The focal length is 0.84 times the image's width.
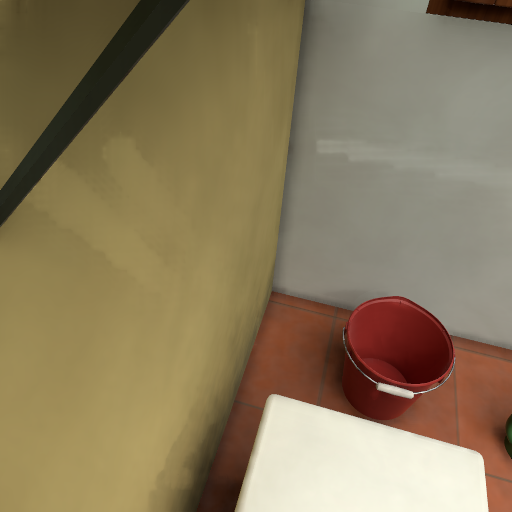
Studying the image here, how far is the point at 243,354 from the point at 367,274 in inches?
19.02

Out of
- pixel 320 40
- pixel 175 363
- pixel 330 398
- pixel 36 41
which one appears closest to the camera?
pixel 36 41

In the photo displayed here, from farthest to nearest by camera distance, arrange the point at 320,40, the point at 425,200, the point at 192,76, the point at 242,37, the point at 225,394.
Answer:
the point at 425,200 → the point at 225,394 → the point at 320,40 → the point at 242,37 → the point at 192,76

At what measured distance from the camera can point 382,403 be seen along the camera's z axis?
1.166m

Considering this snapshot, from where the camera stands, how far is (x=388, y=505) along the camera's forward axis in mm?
677

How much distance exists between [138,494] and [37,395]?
35.3 centimetres

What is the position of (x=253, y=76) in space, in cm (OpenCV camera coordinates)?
(-0.4, -27.3, 66.2)

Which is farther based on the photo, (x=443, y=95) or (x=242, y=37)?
(x=443, y=95)

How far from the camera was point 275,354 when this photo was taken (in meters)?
1.399

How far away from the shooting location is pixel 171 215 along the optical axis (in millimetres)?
465

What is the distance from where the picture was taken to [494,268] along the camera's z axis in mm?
1259

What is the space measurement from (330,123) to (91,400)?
91.8cm

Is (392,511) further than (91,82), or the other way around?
(392,511)

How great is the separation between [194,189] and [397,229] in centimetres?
88.6

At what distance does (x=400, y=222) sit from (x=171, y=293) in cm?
89.5

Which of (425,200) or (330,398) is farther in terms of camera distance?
(330,398)

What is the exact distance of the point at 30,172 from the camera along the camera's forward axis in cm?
17.2

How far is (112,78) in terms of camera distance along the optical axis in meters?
0.135

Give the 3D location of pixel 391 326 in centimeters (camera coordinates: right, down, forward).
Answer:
(40.7, 21.2, 130.6)

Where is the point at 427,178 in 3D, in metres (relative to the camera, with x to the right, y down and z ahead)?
(0.445, -0.201, 1.129)

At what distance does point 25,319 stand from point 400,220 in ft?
3.687

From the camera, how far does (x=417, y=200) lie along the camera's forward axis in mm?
1180

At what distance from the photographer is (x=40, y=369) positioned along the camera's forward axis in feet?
0.973
